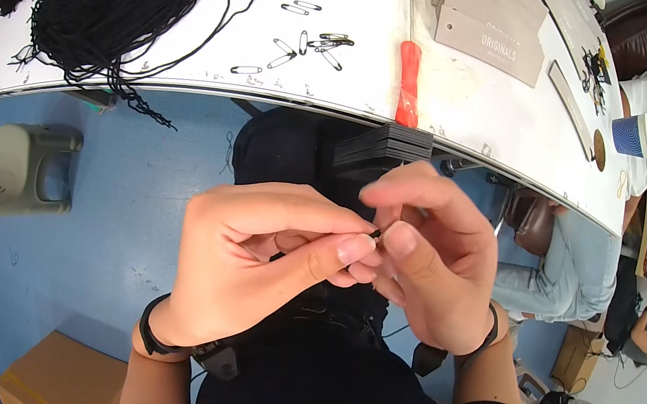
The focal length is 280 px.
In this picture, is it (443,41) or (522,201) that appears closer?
(443,41)

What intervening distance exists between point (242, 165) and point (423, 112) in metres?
0.381

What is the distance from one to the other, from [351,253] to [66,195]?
106.6 centimetres

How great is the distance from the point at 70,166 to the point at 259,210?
1.064 m

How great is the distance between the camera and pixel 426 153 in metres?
0.166

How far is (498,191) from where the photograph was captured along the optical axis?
3.544 ft

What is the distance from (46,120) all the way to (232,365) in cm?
116.6

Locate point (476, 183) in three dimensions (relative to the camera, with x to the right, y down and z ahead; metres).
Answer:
(0.635, -0.086, 1.034)

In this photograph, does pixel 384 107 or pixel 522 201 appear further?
pixel 522 201

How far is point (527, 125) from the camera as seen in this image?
0.660 ft

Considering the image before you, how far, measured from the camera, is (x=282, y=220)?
0.381ft

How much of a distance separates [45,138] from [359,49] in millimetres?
971

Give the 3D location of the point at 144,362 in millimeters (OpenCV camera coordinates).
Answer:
(-191, 172, 219)

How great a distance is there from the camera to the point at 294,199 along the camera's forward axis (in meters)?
0.118

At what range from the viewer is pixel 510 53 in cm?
18.1

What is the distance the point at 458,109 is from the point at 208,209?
0.593 ft

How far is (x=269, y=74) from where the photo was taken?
0.508 ft

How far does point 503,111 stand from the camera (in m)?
0.194

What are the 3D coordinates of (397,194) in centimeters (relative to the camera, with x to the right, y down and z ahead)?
(3.2, -0.4, 11.8)

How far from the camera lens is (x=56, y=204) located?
626mm
